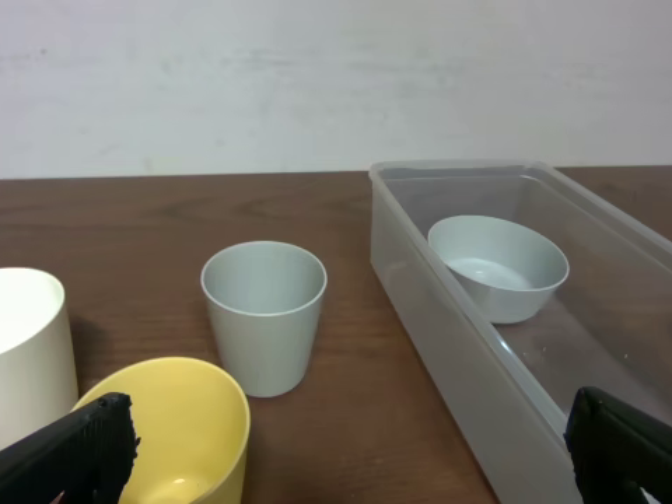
Q: To reach the yellow cup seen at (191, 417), which way would the container seen at (623, 335) need to slide across the image, right or left?
A: Left
Q: would the yellow cup travel farther from the camera or closer to it on its way to the container seen at (623, 335)?
A: Farther
Q: When the yellow cup is moved over to the white bowl seen at (508, 265), does it end up farther from the camera or closer to it?
A: Farther
Q: The direction from the yellow cup to the white bowl seen at (508, 265) in the image: down or up?
A: Up
Q: right or left: which way should the white bowl seen at (508, 265) be moved, in this photo, to come into line with the gripper?
A: Left
